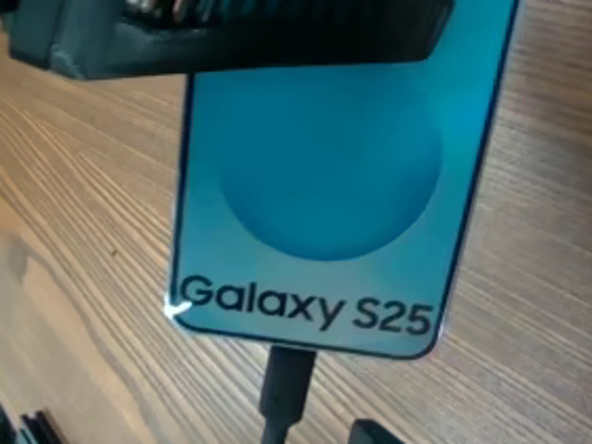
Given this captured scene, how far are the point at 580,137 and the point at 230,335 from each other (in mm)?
126

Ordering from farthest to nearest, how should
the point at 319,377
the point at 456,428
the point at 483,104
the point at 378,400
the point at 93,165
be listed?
the point at 93,165 > the point at 319,377 > the point at 378,400 > the point at 456,428 > the point at 483,104

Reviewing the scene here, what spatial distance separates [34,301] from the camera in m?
0.54

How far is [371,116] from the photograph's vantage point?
0.523 ft

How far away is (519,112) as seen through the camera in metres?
0.24

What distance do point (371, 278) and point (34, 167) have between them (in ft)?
1.36

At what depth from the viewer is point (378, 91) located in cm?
15.8

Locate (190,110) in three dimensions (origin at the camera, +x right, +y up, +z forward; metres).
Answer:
(-0.025, 0.026, 0.159)

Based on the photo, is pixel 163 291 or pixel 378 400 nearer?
pixel 378 400

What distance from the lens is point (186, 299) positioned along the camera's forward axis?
0.17 metres

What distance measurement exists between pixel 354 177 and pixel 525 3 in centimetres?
11.0

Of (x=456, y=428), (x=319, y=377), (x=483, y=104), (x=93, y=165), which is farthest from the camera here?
(x=93, y=165)

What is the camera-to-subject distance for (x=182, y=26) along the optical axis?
0.433 feet

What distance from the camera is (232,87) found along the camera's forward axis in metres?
0.15

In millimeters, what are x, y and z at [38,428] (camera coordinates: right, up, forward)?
(-207, -168, 528)

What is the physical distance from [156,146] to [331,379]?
0.17m

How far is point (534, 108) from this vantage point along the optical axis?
0.779 feet

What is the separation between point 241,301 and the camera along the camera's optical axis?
175 millimetres

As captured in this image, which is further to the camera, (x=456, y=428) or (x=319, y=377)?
(x=319, y=377)

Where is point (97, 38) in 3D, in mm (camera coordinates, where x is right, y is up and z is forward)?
(-38, 36, 127)

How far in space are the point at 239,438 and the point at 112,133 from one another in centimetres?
20.2

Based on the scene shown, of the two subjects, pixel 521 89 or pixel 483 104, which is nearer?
pixel 483 104

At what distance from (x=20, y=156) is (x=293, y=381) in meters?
0.43
